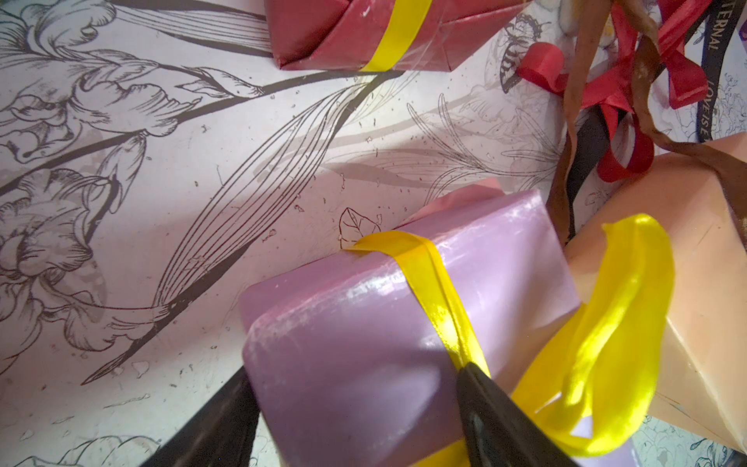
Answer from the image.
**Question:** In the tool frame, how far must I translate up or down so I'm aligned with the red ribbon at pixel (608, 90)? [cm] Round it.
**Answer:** up 9

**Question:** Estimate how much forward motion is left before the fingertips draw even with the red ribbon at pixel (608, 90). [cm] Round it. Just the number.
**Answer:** 19

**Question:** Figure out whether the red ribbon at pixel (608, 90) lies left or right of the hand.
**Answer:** right

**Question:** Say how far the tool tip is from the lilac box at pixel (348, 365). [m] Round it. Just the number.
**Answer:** 0.02

